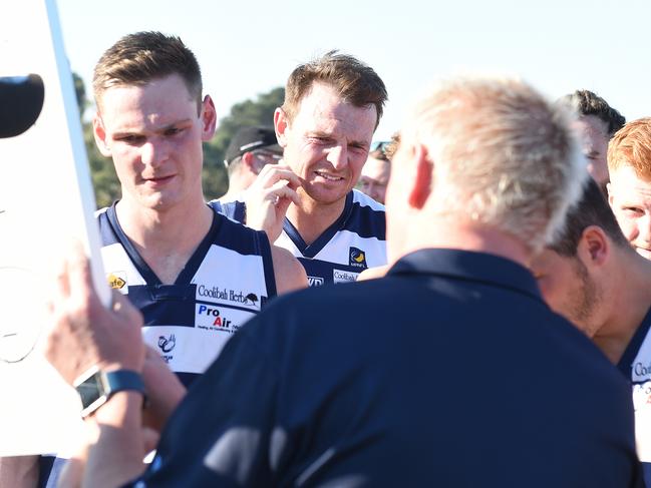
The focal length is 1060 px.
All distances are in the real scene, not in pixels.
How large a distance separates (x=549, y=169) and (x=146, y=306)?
2242 mm

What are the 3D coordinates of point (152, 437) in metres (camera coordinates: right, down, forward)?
(-0.36, 0.41, 2.23)

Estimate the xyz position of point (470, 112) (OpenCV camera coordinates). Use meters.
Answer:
(0.29, -0.26, 2.12)

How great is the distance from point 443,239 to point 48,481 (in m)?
2.60

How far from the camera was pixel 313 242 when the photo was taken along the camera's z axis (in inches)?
219

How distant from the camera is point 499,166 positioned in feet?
6.81

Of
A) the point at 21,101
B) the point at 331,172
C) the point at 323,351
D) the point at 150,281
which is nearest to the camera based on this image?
the point at 323,351

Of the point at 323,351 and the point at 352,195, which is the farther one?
the point at 352,195

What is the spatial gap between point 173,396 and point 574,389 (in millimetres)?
839

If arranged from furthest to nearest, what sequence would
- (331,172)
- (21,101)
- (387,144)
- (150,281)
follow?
(387,144)
(331,172)
(150,281)
(21,101)

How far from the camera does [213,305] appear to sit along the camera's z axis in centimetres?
412

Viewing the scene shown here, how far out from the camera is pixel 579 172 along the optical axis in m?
2.26

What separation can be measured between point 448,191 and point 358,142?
11.6 feet

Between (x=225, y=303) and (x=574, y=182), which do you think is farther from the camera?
(x=225, y=303)

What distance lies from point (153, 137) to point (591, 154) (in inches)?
121

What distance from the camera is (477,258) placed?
209cm

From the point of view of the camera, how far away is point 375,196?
9391 millimetres

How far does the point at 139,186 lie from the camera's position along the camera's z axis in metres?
4.16

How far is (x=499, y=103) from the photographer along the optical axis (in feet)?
7.02

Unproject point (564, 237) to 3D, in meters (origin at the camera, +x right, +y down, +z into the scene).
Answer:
(0.70, -0.02, 3.11)

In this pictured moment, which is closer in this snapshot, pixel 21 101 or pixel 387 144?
pixel 21 101

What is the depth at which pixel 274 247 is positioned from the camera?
4.43 m

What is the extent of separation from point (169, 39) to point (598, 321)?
2.16m
